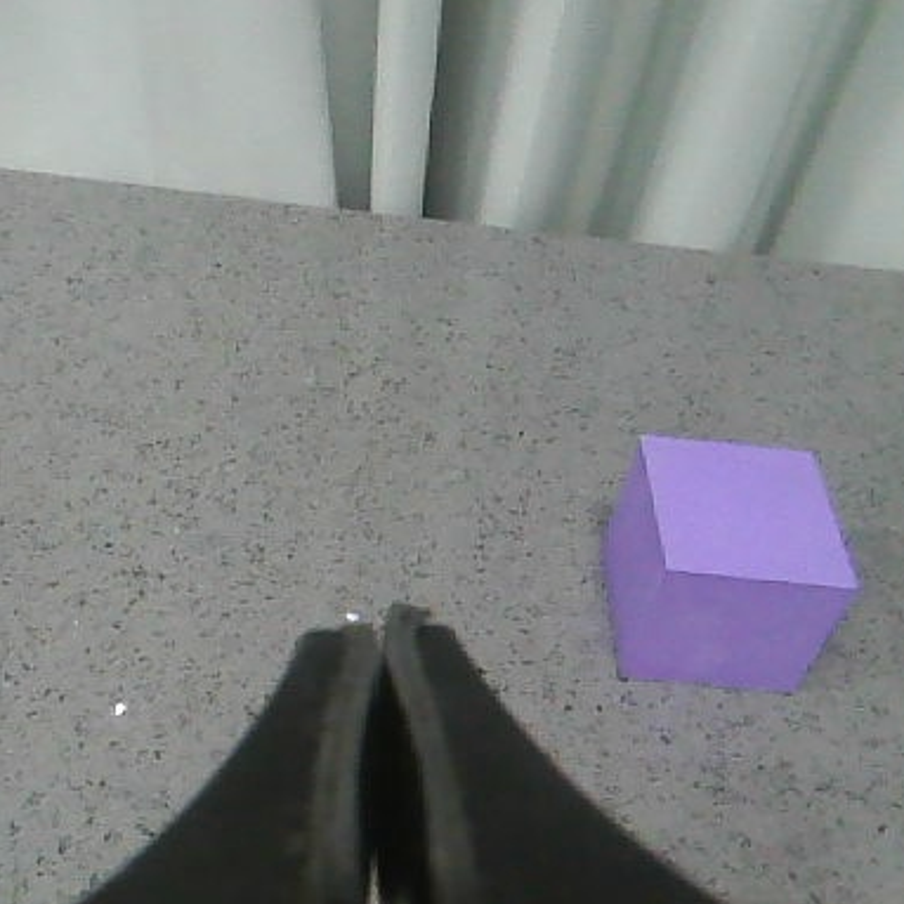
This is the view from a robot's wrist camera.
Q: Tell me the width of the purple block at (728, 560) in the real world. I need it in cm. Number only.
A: 8.9
